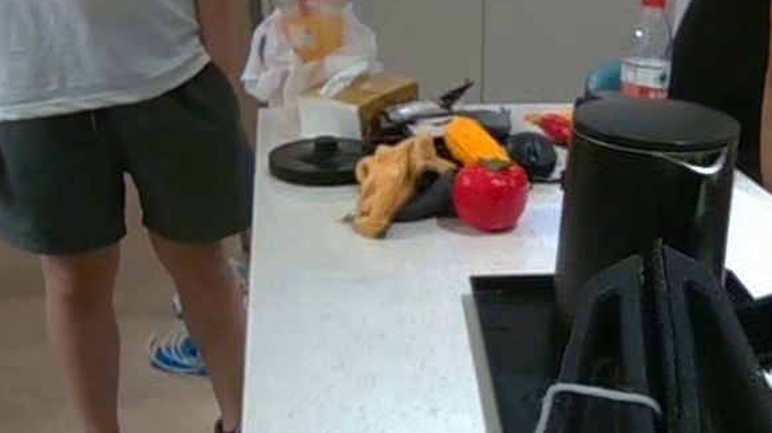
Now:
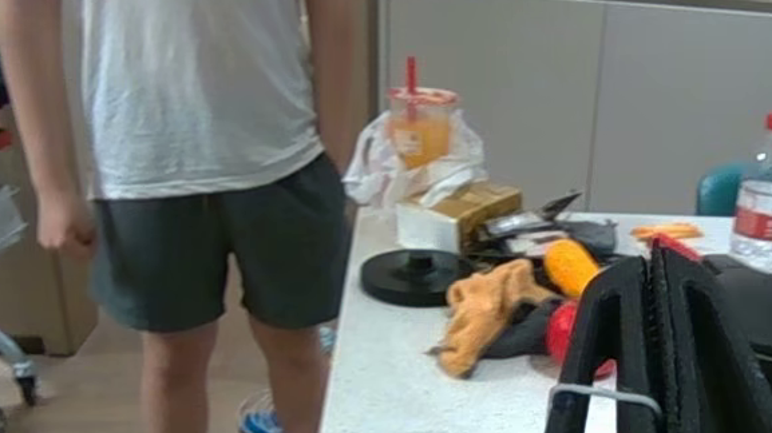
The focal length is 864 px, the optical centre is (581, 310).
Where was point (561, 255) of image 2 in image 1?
[459, 131]
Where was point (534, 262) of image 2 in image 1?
[435, 140]
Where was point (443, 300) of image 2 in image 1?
[351, 177]
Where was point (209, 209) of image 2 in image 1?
[97, 126]
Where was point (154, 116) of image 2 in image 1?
[35, 28]
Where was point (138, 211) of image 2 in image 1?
[22, 133]
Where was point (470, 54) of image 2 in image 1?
out of view
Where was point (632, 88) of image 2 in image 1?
out of view
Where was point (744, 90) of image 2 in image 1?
out of view
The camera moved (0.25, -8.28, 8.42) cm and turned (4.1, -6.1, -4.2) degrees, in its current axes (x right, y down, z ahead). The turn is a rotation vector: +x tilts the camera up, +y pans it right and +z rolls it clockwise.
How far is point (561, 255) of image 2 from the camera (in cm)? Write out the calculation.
In image 1: (459, 131)
Lens distortion: small
Corrected for the turn = (459, 131) rotated by (-4.1, 6.1, 4.2) degrees = (564, 191)
Disparity in y = 191 - 255 = -64 px
Pixels from centre = 191 - 310 = -119 px
Depth = (focal length · move down - pixels from centre · move ahead) / disparity = (864 · (-8.28) - (-119) · 8.42) / (-64) = (-7153.92 - (-1001.98)) / (-64) = -6151.94 / (-64) = 96.1 cm
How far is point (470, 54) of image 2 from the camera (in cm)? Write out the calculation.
In image 1: out of view, so can't triangulate
Depth by eye ≈ 213.2 cm
